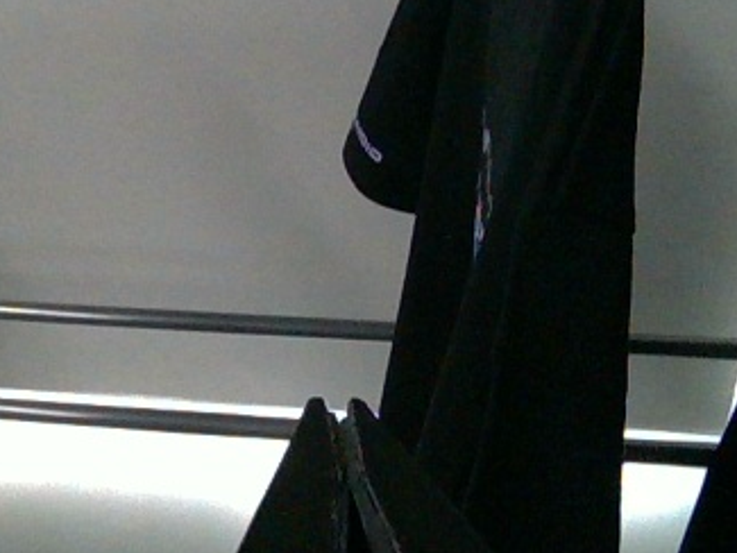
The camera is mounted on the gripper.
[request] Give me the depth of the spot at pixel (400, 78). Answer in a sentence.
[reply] The distance between the camera and the spot at pixel (400, 78) comes out to 27.2 in.
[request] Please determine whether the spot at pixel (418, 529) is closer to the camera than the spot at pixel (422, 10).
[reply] yes
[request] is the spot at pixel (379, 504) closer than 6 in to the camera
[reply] yes
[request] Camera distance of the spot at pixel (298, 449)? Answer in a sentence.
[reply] The depth of the spot at pixel (298, 449) is 3.5 in.
